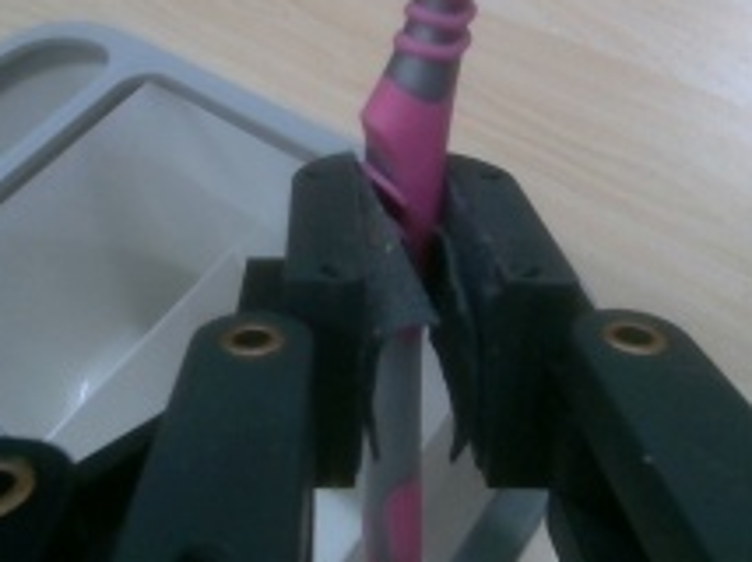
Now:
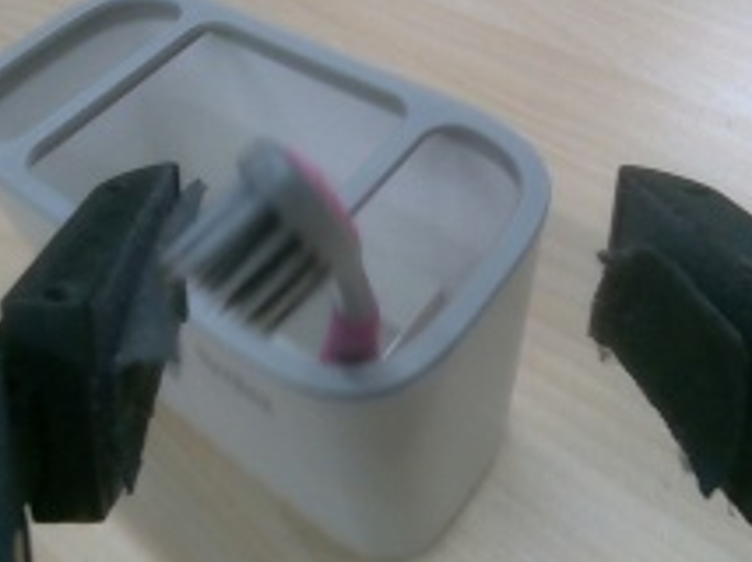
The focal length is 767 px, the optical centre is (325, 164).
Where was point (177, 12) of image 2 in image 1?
[105, 59]
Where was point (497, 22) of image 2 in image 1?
[529, 22]
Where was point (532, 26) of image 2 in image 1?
[571, 25]
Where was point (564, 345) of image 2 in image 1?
hidden
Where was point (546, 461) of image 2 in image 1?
out of view
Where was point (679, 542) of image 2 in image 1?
out of view
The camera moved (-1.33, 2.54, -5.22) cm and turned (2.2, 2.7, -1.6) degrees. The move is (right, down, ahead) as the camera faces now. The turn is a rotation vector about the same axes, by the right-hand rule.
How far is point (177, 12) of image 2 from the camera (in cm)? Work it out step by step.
Same point in image 1: (105, 59)
Lens distortion: small
Corrected for the turn = (105, 59) rotated by (-2.2, -2.7, 1.6) degrees = (69, 81)
Parallax in x = 69 - 177 = -108 px
Pixels from centre = 69 - 325 = -256 px
Depth = (focal length * move right - pixels from centre * move ahead) / parallax = (767 * (-1.33) - (-256) * (-5.22)) / (-108) = (-1020.11 - 1336.32) / (-108) = -2356.43 / (-108) = 21.8 cm
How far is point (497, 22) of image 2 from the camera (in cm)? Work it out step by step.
Same point in image 1: (529, 22)
Lens distortion: small
Corrected for the turn = (529, 22) rotated by (-2.2, -2.7, 1.6) degrees = (493, 59)
Parallax in y = 59 - 22 = 37 px
Pixels from centre = 59 - 164 = -105 px
Depth = (focal length * move down - pixels from centre * move ahead) / parallax = (767 * 2.54 - (-105) * (-5.22)) / 37 = (1948.18 - 548.1) / 37 = 1400.08 / 37 = 37.8 cm
